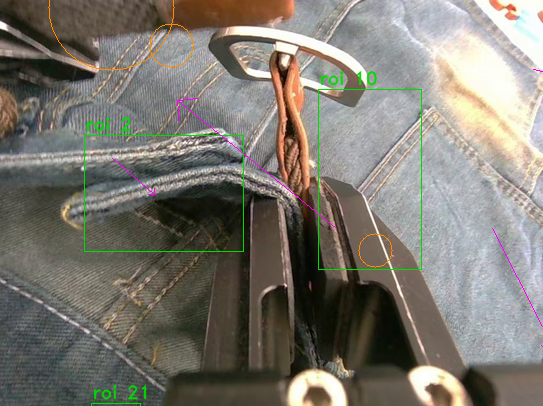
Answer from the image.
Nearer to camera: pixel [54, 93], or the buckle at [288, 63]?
The buckle at [288, 63].
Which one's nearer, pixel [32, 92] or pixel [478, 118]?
Pixel [32, 92].
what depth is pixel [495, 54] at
33.0 centimetres.
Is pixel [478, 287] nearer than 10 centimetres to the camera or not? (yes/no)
No.
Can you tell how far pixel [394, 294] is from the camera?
5.7 centimetres.
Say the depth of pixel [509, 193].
23.1 centimetres.
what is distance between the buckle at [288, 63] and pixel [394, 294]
6.6 centimetres.
